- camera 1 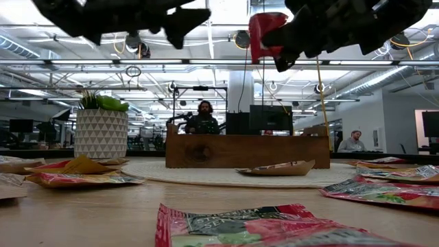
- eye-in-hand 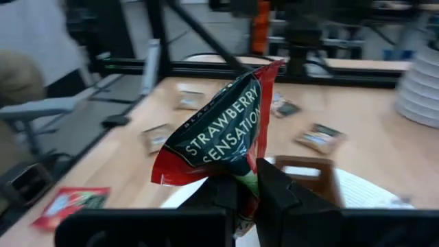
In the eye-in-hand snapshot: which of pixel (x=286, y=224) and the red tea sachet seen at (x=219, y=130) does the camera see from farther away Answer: The red tea sachet seen at (x=219, y=130)
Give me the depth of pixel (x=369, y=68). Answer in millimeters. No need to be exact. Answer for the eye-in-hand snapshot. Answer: Approximately 564 mm
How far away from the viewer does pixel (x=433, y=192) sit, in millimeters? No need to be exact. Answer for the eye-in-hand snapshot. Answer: Approximately 290 mm
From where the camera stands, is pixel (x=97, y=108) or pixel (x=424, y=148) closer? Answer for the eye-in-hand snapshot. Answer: Pixel (x=424, y=148)
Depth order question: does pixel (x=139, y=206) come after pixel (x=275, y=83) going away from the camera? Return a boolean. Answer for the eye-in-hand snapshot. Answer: False
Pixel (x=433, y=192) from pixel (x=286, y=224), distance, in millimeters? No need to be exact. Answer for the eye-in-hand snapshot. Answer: Approximately 358 mm
